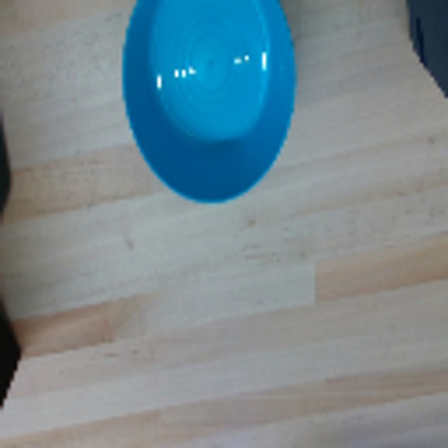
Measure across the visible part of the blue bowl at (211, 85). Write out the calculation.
Actual size ≈ 12.0 cm
Edge pixels: (127, 101), (292, 101)
Size in pixels = 292 - 127 = 165 px
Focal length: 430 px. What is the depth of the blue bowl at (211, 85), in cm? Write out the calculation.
Depth = focal length × actual size / size in pixels = 430 × 12.0 / 165 = 31.3 cm
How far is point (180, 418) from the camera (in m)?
0.454
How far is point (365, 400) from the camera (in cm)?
44.7
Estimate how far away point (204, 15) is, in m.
0.316
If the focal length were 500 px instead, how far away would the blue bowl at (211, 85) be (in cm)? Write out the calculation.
Depth = focal length × actual size / size in pixels = 500 × 12.0 / 165 = 36.4 cm
